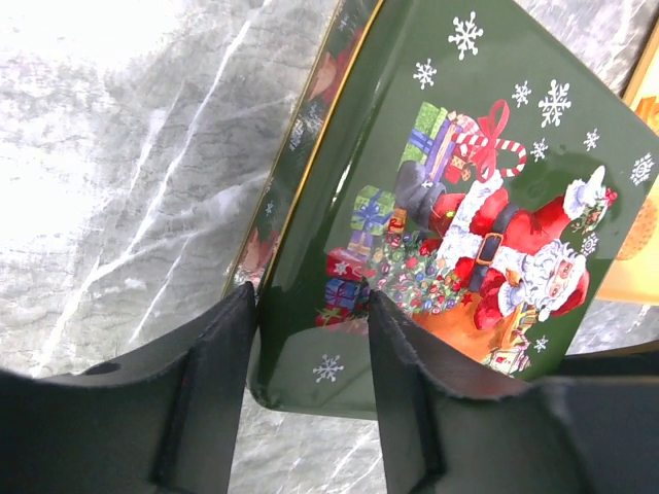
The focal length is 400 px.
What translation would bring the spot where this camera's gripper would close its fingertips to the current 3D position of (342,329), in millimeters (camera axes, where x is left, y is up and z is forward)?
(-11, -12, 1)

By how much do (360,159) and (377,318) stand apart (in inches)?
2.06

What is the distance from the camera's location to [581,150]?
0.175m

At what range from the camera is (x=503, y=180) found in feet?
0.527

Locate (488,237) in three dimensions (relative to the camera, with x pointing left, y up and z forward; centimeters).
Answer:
(-6.7, 0.5, 16.7)

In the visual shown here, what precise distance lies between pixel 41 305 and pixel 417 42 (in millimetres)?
181

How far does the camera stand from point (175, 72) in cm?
15.9

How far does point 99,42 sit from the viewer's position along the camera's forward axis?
14.6 centimetres

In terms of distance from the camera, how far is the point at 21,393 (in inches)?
1.59

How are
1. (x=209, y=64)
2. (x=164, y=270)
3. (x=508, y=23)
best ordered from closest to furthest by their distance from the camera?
(x=508, y=23)
(x=209, y=64)
(x=164, y=270)

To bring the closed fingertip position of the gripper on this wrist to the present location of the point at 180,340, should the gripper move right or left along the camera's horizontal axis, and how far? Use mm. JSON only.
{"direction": "left", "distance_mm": 28}

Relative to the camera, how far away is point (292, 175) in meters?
0.153

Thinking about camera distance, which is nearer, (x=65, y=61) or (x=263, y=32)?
(x=65, y=61)

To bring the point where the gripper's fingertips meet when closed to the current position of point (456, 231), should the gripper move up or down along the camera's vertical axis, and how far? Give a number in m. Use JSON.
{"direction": "up", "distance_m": 0.025}

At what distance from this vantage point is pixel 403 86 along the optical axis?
13.2 cm

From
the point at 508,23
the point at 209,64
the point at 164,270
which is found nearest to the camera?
the point at 508,23

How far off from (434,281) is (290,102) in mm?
100

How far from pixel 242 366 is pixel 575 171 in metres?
0.162

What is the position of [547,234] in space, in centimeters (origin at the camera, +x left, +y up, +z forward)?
(-9.9, 0.7, 18.1)

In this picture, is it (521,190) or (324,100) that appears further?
(521,190)

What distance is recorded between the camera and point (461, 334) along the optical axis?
0.179 meters

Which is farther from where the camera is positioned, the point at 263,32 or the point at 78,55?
the point at 263,32

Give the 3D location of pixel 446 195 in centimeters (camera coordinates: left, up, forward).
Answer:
(-4.5, 2.1, 15.2)

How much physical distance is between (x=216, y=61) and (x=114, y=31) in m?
0.037

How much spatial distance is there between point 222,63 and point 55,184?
8.2cm

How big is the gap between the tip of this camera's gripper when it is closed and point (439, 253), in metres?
0.053

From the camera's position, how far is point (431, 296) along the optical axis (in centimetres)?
16.4
